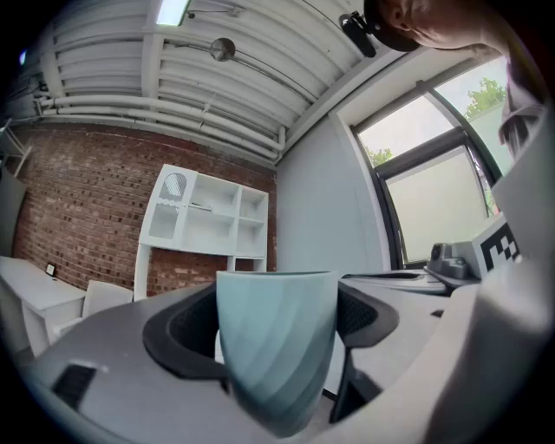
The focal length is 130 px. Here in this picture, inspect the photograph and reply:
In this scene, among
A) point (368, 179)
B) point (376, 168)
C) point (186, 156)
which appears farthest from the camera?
point (186, 156)

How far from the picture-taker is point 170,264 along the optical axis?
92.2 cm

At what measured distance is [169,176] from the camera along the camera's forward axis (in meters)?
0.824

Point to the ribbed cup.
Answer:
(275, 344)

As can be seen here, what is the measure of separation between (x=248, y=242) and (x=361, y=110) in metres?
1.908

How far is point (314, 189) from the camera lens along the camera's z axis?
1.253m

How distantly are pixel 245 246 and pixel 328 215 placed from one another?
2.792 ft

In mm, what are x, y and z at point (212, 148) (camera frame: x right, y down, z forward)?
(-829, -917, 1432)

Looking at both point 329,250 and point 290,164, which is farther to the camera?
point 290,164

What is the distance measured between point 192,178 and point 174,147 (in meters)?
0.728

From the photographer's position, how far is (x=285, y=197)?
1645 millimetres

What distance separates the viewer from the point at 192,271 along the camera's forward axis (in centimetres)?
101.3

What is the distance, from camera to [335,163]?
108.1 centimetres

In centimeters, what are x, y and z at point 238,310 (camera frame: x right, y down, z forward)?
(-1.8, 4.3, 5.4)

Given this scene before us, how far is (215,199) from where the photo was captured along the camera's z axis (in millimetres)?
1245

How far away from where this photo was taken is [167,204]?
78.0 cm

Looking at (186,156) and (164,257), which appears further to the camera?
(186,156)

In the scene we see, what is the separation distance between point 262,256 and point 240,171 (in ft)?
3.663
